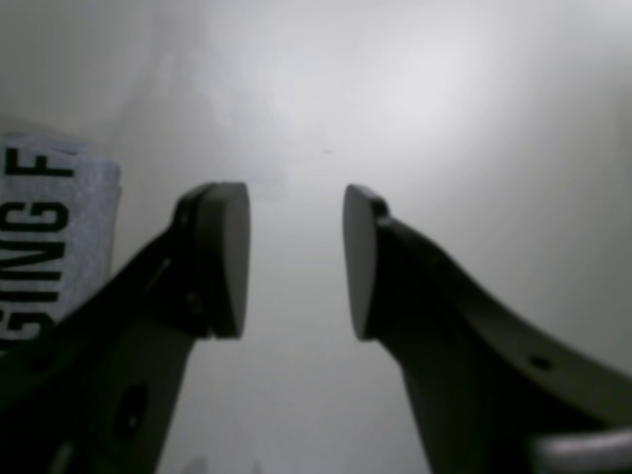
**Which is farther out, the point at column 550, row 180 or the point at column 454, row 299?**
the point at column 550, row 180

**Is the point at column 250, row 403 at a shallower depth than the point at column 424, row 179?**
yes

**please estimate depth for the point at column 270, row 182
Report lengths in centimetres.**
28.9 cm

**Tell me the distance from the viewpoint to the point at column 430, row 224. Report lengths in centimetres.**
31.7 cm

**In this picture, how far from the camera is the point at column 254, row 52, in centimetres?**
31.3 cm

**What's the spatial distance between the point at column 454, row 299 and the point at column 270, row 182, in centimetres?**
23.6 cm

